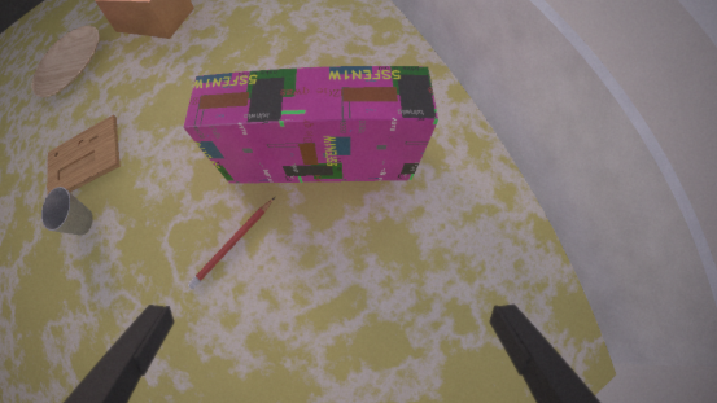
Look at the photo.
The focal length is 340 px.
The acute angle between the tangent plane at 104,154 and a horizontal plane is 0°.
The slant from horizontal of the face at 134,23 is 90°.
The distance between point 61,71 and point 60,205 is 11.1 in.
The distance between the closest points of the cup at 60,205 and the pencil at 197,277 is 5.9 in.
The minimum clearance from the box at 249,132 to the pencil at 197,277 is 0.6 in.
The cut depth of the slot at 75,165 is 0.2 in.
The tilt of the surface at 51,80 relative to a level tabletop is 0°.
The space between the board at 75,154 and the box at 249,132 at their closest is 5.9 in.
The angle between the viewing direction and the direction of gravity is 18°.
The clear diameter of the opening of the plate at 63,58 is 5.9 in.
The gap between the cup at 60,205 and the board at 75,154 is 1.1 in.
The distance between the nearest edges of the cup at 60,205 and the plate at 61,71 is 8.4 in.
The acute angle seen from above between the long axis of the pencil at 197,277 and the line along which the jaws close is 49°.
